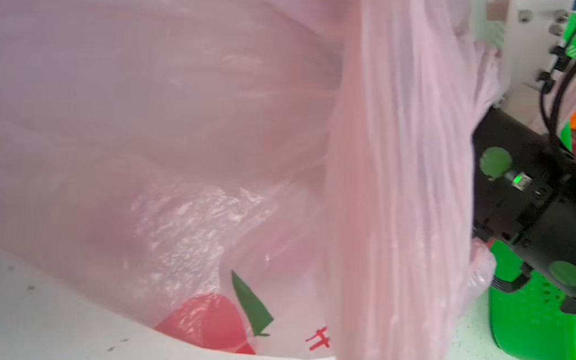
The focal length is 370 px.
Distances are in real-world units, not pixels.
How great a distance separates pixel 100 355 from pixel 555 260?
0.756 ft

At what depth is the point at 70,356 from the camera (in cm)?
18.4

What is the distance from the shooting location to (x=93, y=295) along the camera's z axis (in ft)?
0.636

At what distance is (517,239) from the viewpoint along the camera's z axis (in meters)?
0.179

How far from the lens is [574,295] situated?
170mm

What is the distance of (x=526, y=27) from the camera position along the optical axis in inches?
7.88

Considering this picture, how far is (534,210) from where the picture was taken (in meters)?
0.172

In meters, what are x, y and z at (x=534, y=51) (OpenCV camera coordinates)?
(0.138, -0.067, 0.201)

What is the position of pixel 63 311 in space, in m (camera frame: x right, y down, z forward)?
(-0.104, 0.059, 0.187)

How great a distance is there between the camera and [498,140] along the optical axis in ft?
0.601

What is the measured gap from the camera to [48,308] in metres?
0.184
